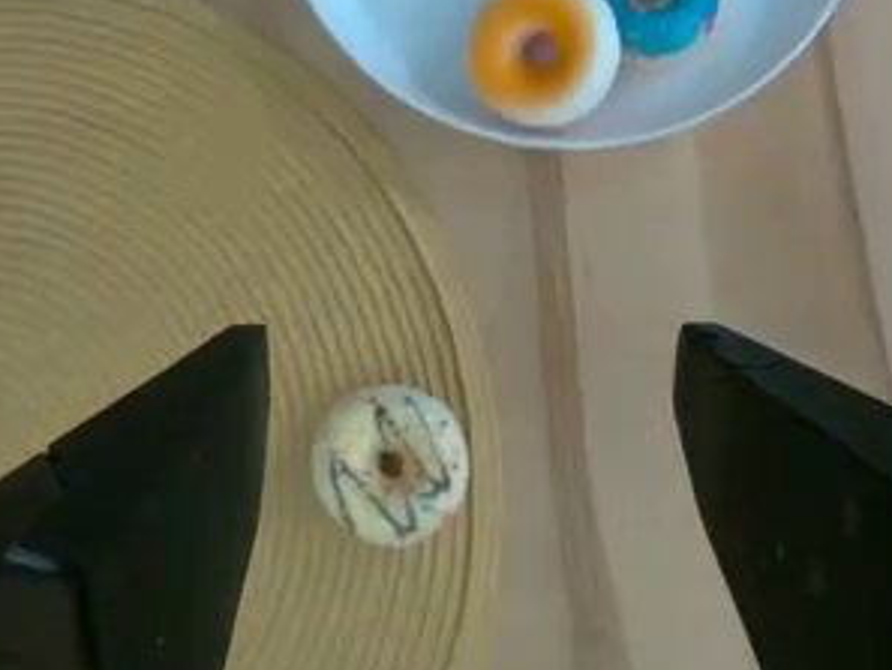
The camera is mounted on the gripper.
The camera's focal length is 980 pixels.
- the white drizzled donut near 388,452 camera depth: 31 cm
- the white drizzled donut near 388,452 width across: 5 cm
